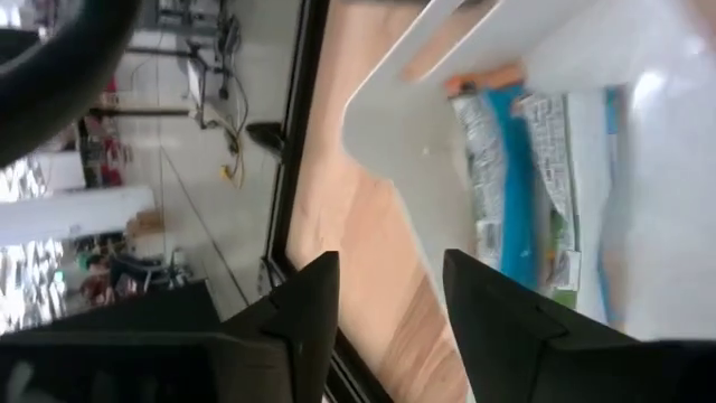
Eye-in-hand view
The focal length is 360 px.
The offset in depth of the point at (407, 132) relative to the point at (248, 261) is -2776 mm.
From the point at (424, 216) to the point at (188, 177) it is 4208 mm.
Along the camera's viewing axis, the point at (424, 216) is 198 mm out.
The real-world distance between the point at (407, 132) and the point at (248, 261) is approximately 2974 mm.
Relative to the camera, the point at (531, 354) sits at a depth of 61 mm.
